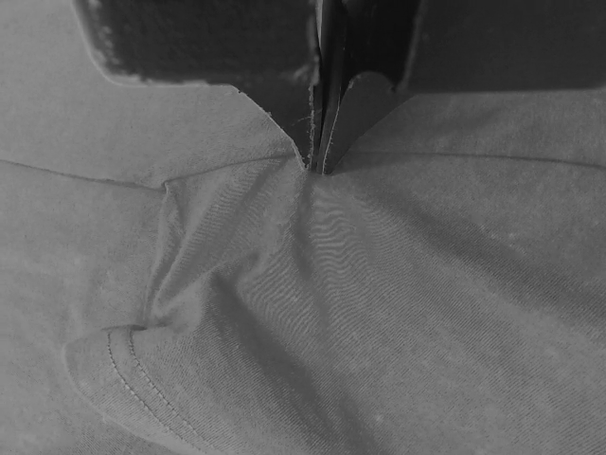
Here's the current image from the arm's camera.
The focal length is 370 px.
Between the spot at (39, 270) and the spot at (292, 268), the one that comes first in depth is the spot at (292, 268).
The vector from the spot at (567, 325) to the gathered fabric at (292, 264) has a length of 9.4 centimetres.
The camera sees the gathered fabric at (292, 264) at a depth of 14.4 centimetres.
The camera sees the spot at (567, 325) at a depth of 11.6 centimetres.
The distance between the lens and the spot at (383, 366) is 13.4 centimetres.
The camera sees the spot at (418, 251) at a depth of 13.4 centimetres.
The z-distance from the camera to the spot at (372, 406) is 13.2 centimetres.
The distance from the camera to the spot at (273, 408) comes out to 12.8 centimetres.
